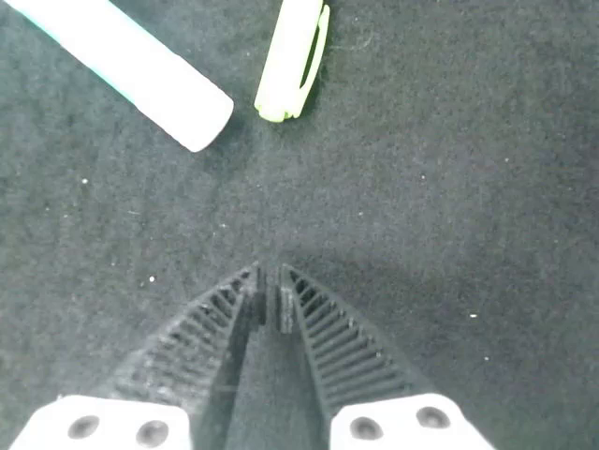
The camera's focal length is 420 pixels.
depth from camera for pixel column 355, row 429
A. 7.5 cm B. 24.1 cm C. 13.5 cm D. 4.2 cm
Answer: A. 7.5 cm
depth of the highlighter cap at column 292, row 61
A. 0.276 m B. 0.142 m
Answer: B. 0.142 m
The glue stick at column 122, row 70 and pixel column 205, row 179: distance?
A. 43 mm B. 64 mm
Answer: A. 43 mm
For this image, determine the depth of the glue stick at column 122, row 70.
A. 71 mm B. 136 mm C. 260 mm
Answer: B. 136 mm
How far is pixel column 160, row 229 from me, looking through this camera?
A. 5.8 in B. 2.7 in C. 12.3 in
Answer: A. 5.8 in
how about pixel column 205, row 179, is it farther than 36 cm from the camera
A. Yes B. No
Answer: B. No
